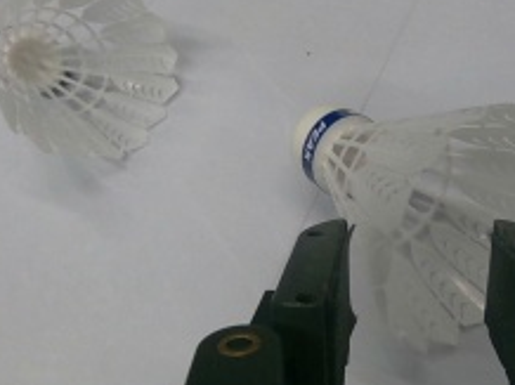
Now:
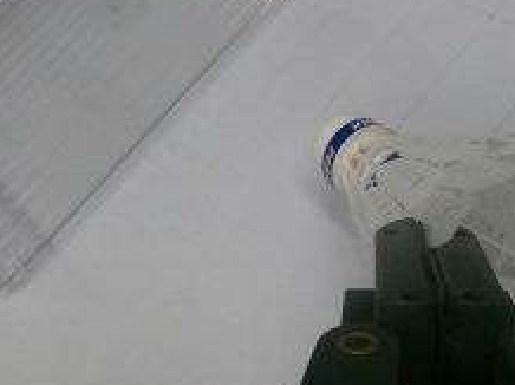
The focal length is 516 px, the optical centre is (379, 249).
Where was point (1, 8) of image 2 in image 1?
out of view
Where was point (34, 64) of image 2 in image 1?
out of view
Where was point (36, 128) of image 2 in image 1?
out of view
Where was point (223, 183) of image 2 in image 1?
out of view
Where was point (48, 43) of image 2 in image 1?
out of view
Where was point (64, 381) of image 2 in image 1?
out of view
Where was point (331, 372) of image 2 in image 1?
on the gripper
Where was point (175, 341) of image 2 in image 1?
out of view
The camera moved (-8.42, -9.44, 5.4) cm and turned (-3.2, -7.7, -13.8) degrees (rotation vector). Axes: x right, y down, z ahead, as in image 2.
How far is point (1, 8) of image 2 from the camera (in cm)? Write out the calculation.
Match in image 1: out of view, so can't triangulate
Estimated depth: about 27.5 cm
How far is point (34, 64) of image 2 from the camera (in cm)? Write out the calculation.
Match in image 1: out of view, so can't triangulate
Estimated depth: about 24.8 cm
